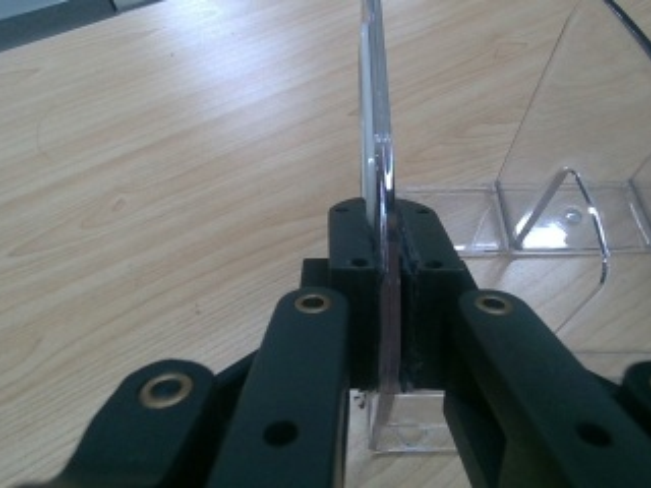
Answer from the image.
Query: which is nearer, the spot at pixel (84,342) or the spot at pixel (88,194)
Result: The spot at pixel (84,342)
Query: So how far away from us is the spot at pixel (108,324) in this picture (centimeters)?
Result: 23 cm
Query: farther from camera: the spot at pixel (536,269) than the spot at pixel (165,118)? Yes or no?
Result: No
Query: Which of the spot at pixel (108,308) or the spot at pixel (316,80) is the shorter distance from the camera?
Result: The spot at pixel (108,308)
